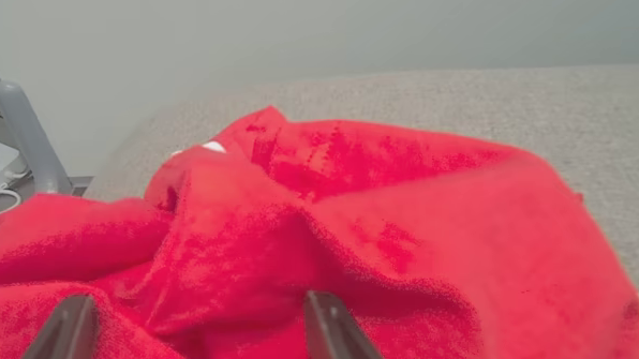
[INFO] Distance (pixel (76, 311), pixel (429, 46)) (cm): 55.6
[INFO] straight-line distance pixel (607, 53) to pixel (109, 303) (cm): 61.2
[INFO] true distance pixel (412, 259) to pixel (485, 311) (cm): 1.7
